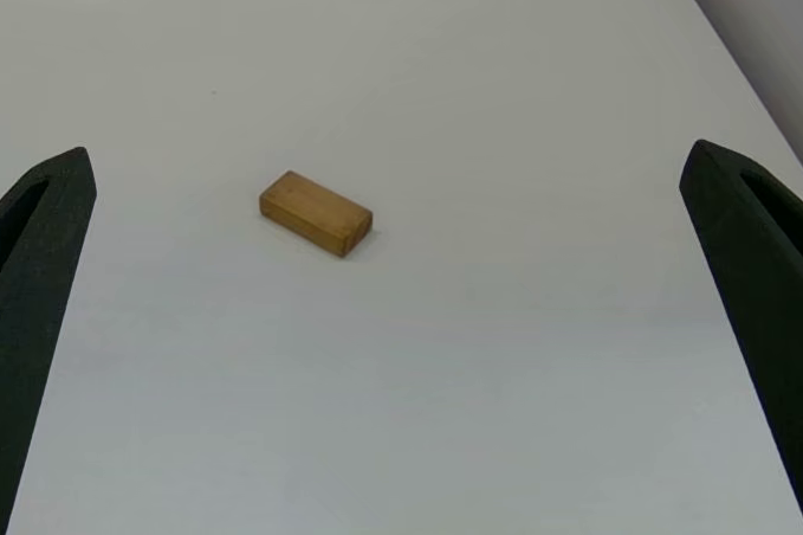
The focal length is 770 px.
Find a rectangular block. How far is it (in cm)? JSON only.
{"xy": [317, 213], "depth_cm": 39.8}
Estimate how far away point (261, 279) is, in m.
0.380
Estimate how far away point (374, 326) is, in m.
0.357
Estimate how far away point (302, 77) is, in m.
0.524
